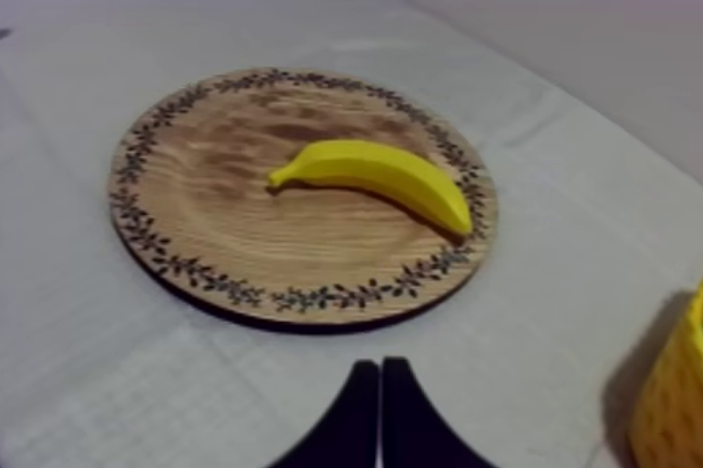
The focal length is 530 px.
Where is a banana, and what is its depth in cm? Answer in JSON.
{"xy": [371, 167], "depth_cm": 38.1}
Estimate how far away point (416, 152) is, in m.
0.448
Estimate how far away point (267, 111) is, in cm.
44.7
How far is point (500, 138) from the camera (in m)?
0.506
